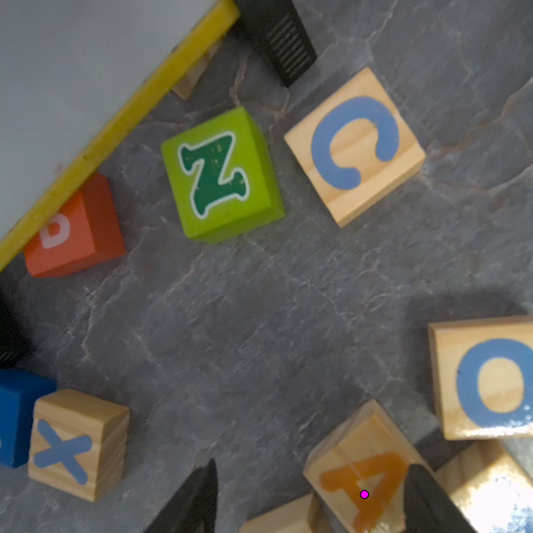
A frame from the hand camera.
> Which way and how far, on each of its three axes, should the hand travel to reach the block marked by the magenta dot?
0.019 metres right, 0.006 metres down, 0.002 metres forward
